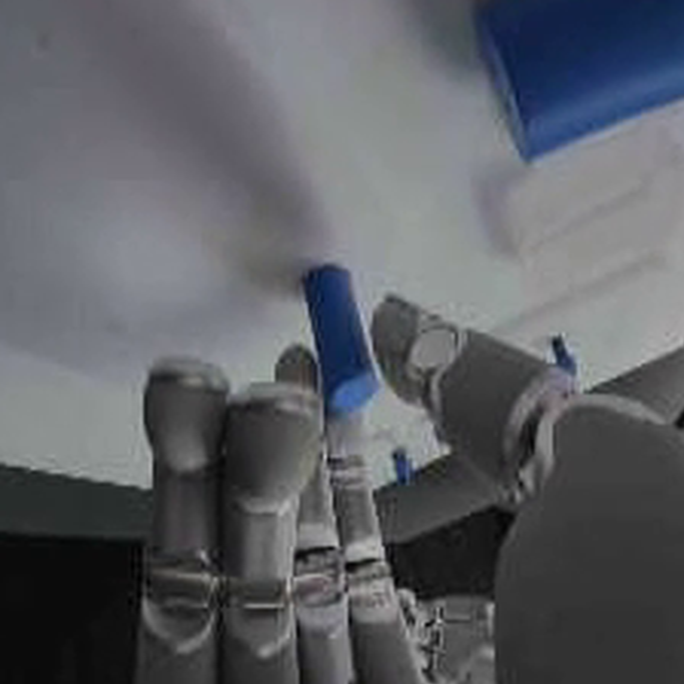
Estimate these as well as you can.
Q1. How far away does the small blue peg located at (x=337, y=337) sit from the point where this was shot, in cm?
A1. 12.6 cm.

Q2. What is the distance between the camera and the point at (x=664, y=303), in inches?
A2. Approximately 8.4 in.

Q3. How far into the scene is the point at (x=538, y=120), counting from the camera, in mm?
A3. Approximately 80 mm.

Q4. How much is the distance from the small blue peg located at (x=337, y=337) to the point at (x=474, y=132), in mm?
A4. roughly 65 mm

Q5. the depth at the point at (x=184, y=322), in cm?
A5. Roughly 15.2 cm.

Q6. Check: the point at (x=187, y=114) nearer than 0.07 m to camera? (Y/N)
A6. N.

